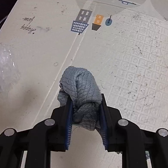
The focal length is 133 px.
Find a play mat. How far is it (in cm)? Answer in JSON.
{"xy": [151, 76], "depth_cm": 34.5}
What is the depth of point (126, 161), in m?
0.05
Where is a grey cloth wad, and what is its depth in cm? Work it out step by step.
Location: (80, 89)
Edges: (74, 123), (84, 68)
Apparent size = √((84 − 74)² + (123 − 68)²) = 56 px
Real size ≈ 5.2 cm
Depth = focal length × real size ÷ apparent size = 133 × 5.2 ÷ 56 = 12.3 cm
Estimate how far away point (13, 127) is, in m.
0.31
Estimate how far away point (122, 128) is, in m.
0.07
